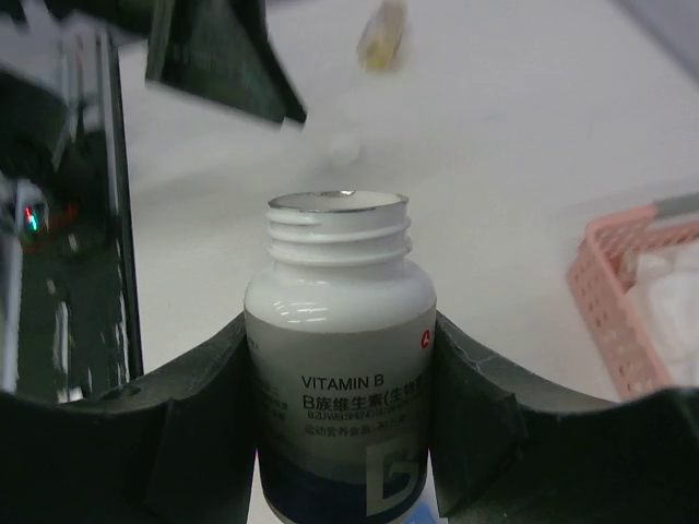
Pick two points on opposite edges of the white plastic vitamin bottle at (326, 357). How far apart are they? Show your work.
Actual size ≈ 4.3 cm
Edge pixels: (252, 357), (429, 357)
Size in the image = 429 - 252 = 177 px
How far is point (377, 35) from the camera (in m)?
0.541
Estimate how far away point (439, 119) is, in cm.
51.1
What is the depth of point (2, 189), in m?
0.526
